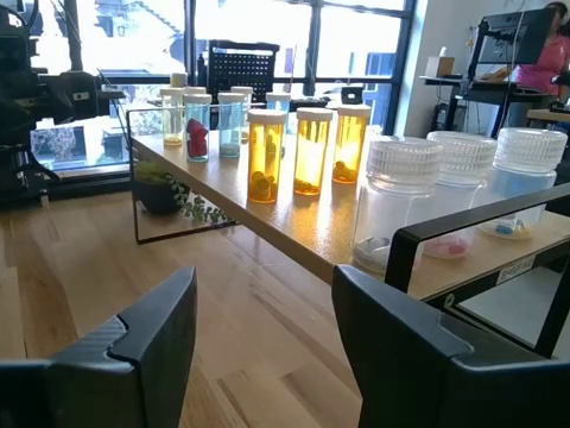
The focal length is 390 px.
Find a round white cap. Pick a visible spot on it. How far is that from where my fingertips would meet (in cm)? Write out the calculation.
Where the fingertips would meet: at (272, 279), depth ≈ 10.9 cm
Round white cap: at (468, 153), depth ≈ 23.3 cm
Ahead = object depth − fingertip depth = 23.3 − 10.9 = 12.4 cm
Right of the fingertips ≈ 13.1 cm
Down from the fingertips ≈ -5.5 cm
Straight-line distance = √(ahead² + right² + down²) = √(12.4² + 13.1² + (-5.5)²) = 18.9 cm
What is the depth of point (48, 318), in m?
0.373
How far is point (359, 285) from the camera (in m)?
0.089
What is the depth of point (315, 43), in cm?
425.0
